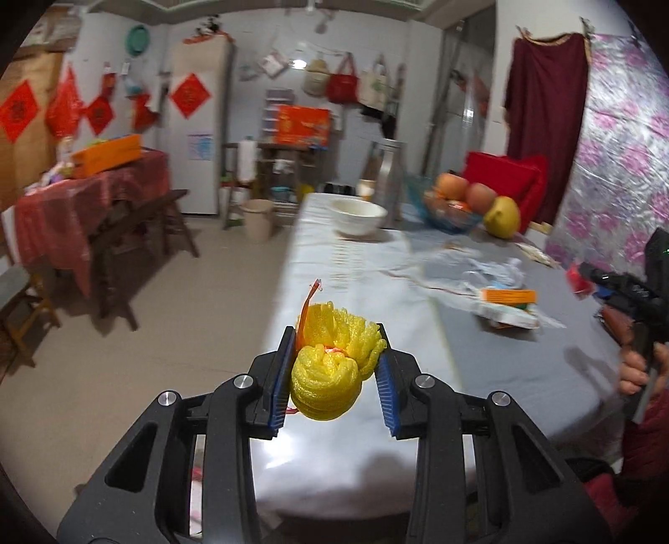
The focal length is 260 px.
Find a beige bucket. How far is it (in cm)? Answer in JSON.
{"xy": [259, 220], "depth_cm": 187.0}
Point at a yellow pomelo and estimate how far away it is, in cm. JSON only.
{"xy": [502, 218], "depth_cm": 63.9}
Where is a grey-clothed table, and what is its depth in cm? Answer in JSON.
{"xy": [523, 368], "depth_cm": 25.6}
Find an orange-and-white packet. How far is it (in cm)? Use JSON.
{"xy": [508, 306], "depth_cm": 33.8}
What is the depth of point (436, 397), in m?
0.07
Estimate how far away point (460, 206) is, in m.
0.61
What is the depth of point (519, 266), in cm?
52.8
